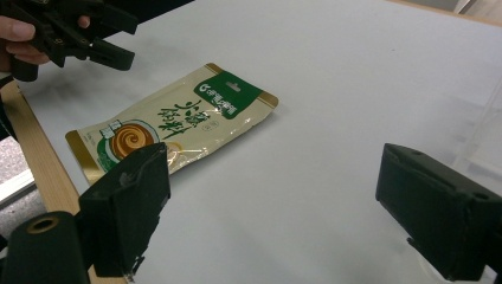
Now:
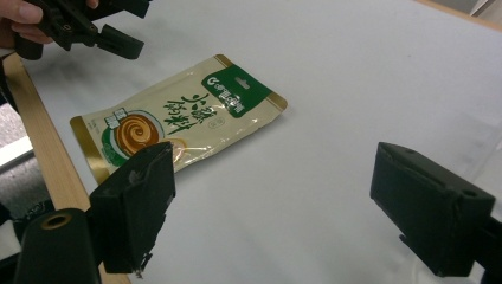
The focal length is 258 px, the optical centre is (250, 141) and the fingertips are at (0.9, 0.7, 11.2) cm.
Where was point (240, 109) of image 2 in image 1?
[233, 111]
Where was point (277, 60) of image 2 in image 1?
[266, 64]
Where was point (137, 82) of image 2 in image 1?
[132, 95]
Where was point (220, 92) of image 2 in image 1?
[212, 97]
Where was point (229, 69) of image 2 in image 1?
[219, 75]
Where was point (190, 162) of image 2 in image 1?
[185, 163]
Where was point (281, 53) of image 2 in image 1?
[269, 57]
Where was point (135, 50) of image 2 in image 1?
[127, 61]
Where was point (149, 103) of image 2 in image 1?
[144, 112]
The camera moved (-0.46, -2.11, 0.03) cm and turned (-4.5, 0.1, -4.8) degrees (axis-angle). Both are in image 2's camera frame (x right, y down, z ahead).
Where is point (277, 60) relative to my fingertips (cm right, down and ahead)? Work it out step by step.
Match in image 1: (266, 64)
Lens distortion: small
With the camera's turn undone = (266, 64) rotated by (4.5, -0.1, 4.8) degrees = (273, 43)
Parallax in y = 43 - 60 = -17 px
Pixels from centre = 43 - 141 = -98 px
Depth = (focal length × move down - pixels from centre × move ahead) / parallax = (258 × (-2.11) - (-98) × 0.03) / (-17) = (-544.38 - (-2.94)) / (-17) = -541.44 / (-17) = 31.8 cm
Right of the camera = (x - centre x) × depth / focal length = (277 - 250) × 31.8 / 258 = 3.3 cm
Down from the camera = (y - centre y) × depth / focal length = (60 - 141) × 31.8 / 258 = -10.0 cm
Offset = (right, down, depth) - fingertips = (3.3, -10.0, 31.8) - (0.9, 0.7, 11.2) = (2.4, -10.7, 20.6) cm
Between the fingers? no
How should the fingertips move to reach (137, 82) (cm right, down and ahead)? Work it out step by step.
Match in image 1: (132, 95)
Lens distortion: small
With the camera's turn undone = (132, 95) rotated by (4.5, -0.1, 4.8) degrees = (134, 64)
Parallax in y = 64 - 82 = -18 px
Pixels from centre = 64 - 141 = -77 px
Depth = (focal length × move down - pixels from centre × move ahead) / parallax = (258 × (-2.11) - (-77) × 0.03) / (-18) = (-544.38 - (-2.31)) / (-18) = -542.07 / (-18) = 30.1 cm
Right of the camera = (x - centre x) × depth / focal length = (137 - 250) × 30.1 / 258 = -13.2 cm
Down from the camera = (y - centre y) × depth / focal length = (82 - 141) × 30.1 / 258 = -6.9 cm
Offset = (right, down, depth) - fingertips = (-13.2, -6.9, 30.1) - (0.9, 0.7, 11.2) = (-14.1, -7.6, 18.9) cm
Between the fingers? no
